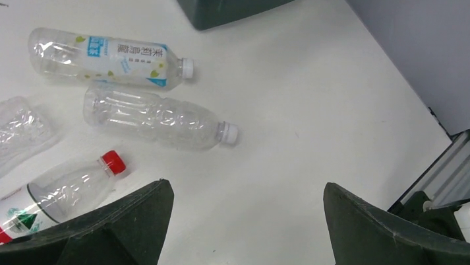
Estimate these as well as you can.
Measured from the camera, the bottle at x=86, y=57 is 38.1 cm away.
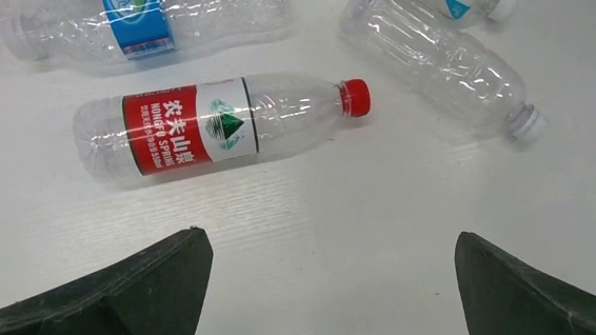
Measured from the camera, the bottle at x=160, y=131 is 33.0 cm away.
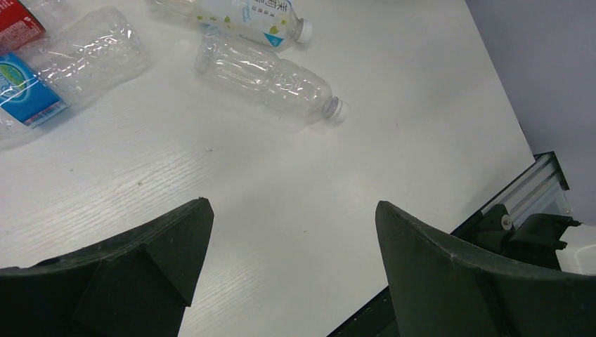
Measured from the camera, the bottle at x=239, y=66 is 41.5 cm away.
